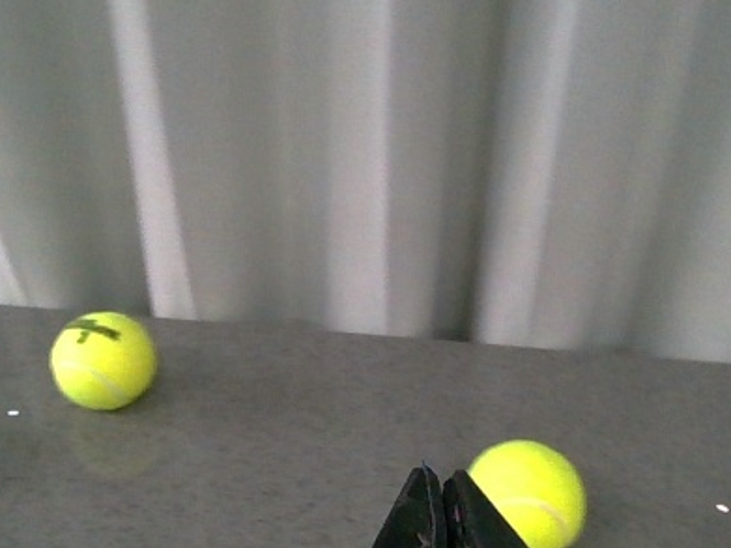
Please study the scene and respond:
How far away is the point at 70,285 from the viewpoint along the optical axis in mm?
662

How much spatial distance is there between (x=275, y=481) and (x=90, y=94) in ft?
1.094

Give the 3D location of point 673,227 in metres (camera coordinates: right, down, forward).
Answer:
(0.246, -0.037, 0.599)

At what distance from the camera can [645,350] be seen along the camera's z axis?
25.89 inches

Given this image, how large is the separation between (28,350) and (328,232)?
0.861 ft

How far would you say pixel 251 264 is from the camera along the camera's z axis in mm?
641

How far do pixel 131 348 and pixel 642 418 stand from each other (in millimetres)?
376

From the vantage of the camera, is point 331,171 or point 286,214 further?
point 286,214

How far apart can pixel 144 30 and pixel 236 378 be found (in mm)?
259

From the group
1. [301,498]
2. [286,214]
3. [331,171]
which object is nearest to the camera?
[301,498]

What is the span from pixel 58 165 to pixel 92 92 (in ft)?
0.227

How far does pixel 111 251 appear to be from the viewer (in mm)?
659

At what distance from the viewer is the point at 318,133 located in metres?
0.578

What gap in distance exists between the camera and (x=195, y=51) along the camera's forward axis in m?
0.531

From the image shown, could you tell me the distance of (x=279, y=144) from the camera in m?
0.601

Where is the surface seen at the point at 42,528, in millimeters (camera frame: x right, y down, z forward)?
(-195, 153, 435)

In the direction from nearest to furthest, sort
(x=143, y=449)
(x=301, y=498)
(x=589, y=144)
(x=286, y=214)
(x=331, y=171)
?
(x=301, y=498)
(x=143, y=449)
(x=589, y=144)
(x=331, y=171)
(x=286, y=214)

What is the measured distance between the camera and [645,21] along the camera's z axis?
50.7cm

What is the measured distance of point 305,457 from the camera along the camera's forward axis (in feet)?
1.643

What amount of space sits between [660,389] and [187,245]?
393 mm

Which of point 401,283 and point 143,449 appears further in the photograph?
point 401,283

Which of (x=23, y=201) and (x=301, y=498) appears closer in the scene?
(x=301, y=498)

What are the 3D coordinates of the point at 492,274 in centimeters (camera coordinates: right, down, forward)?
(10.4, 0.1, 61.3)
